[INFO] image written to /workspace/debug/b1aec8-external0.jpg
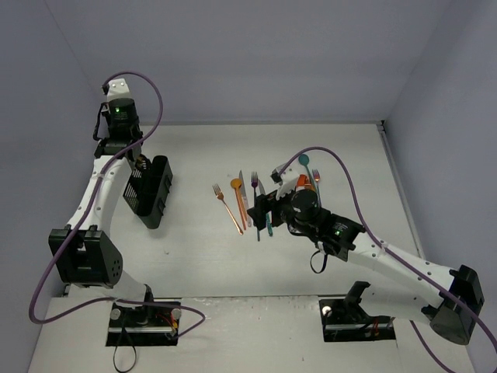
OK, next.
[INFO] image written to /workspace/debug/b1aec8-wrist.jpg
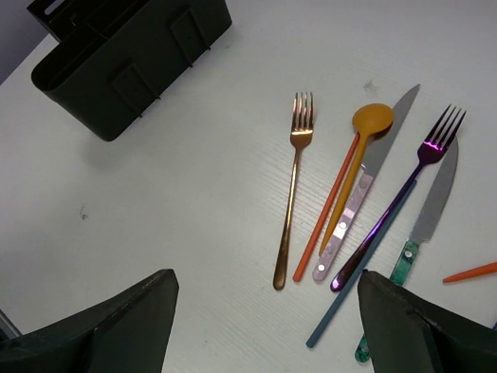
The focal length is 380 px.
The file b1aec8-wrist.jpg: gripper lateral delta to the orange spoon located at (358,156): 0.09 m to the right
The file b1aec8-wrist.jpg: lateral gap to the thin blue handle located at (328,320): 0.06 m to the right
